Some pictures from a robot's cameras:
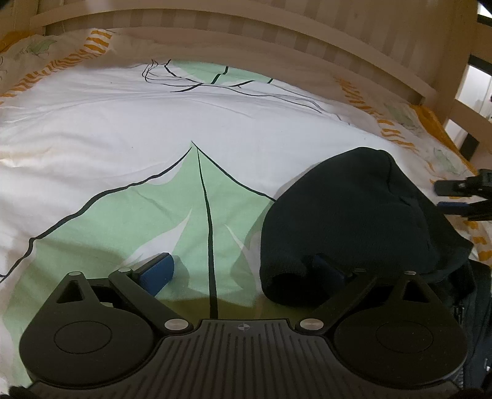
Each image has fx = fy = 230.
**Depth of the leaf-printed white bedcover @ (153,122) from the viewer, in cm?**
18.2

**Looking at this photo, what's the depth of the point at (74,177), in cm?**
13.8

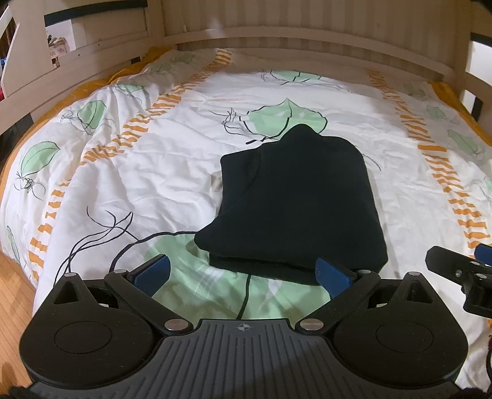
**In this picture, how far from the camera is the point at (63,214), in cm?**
20.8

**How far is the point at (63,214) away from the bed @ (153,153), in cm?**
29.0

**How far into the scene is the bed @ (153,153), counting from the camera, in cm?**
46.9

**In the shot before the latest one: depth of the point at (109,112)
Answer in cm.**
17.4

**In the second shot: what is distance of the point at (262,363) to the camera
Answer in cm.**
4.6

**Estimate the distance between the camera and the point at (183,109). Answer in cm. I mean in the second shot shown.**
63.9

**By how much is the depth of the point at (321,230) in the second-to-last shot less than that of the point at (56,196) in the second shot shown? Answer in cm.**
20.3

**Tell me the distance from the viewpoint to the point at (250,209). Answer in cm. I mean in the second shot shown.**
27.6

